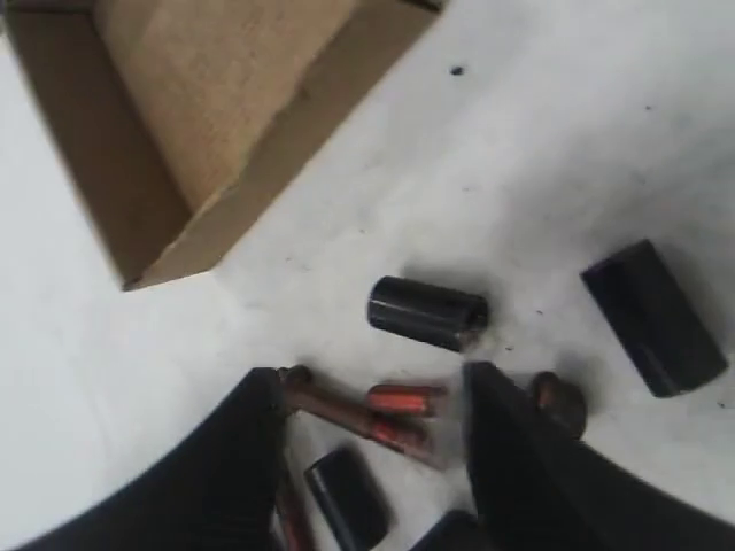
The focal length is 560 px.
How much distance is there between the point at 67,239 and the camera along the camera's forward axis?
0.33 metres

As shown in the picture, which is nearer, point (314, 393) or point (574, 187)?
point (574, 187)

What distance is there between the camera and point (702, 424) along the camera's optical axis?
0.458ft

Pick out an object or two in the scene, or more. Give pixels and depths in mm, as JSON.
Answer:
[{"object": "bolt", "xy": [365, 414], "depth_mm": 200}, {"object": "sleeve", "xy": [427, 313], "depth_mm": 166}, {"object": "box", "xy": [208, 115], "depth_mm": 234}]

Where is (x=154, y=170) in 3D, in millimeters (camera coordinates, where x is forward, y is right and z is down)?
(258, -97, -37)

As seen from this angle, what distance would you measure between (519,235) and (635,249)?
0.03 meters

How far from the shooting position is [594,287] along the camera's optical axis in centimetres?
13.9

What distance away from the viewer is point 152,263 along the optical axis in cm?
22.5

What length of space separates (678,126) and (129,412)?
291 millimetres

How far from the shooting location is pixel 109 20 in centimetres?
27.0

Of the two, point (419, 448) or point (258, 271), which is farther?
point (258, 271)

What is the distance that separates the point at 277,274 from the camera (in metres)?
0.22

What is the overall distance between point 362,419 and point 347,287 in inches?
1.85

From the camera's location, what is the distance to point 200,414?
0.879 feet

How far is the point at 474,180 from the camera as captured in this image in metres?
0.17

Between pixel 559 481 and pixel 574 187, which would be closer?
pixel 559 481

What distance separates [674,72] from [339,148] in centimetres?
10.4

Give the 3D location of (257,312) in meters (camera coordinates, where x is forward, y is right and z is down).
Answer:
(0.233, -0.045, 0.025)
